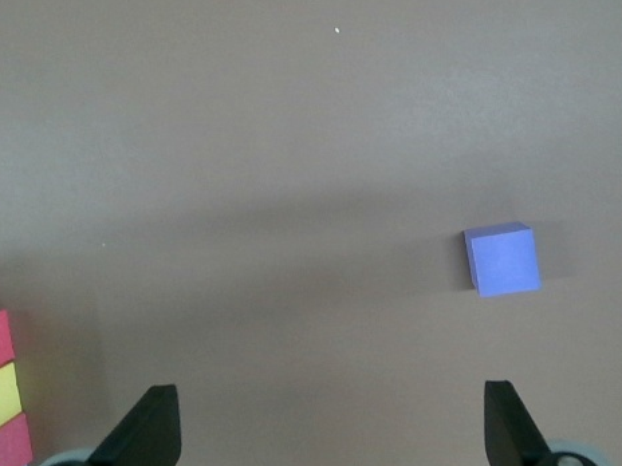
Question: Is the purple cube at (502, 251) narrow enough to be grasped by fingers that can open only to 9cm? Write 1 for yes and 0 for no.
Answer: 1

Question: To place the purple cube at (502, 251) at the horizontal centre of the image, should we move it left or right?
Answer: Left

